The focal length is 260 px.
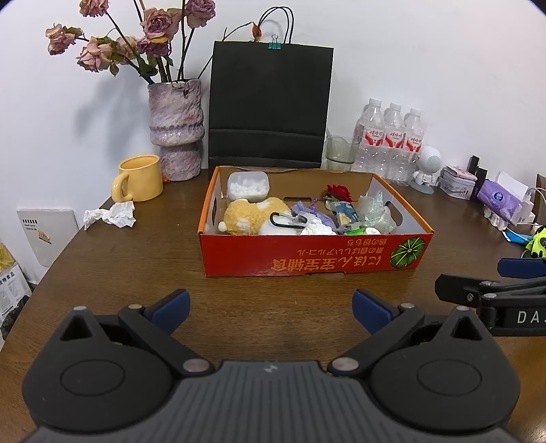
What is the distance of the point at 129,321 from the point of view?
0.253 feet

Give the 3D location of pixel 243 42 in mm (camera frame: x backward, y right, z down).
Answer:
(-426, -57, -387)

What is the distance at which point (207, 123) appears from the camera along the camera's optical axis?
0.592m

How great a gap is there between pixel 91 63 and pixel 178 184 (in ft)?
1.140

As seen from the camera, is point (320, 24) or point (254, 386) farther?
point (320, 24)

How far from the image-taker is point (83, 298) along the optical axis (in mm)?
270

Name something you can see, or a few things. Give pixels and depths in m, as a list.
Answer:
- fuzzy yellow plush (249, 213): 0.376 m
- lidded tub (248, 186): 0.406 m
- black carabiner (283, 220): 0.361 m
- glossy yellow mug (140, 177): 0.464 m
- wood-grain table (137, 266): 0.335 m
- red cardboard box (307, 254): 0.315 m

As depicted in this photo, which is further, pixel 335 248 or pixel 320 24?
pixel 320 24

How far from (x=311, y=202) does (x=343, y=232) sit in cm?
15.3

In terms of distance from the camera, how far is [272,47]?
43.3 centimetres

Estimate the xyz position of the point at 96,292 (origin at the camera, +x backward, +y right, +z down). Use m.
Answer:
(-0.282, -0.240, 0.088)

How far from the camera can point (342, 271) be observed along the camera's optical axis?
346mm

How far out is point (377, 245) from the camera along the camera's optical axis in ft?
1.049

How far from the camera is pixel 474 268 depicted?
1.195 feet

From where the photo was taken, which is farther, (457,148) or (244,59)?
(457,148)

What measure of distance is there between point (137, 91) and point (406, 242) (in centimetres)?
71.4

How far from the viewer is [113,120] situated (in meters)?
0.585

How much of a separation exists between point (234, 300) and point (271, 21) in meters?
0.611
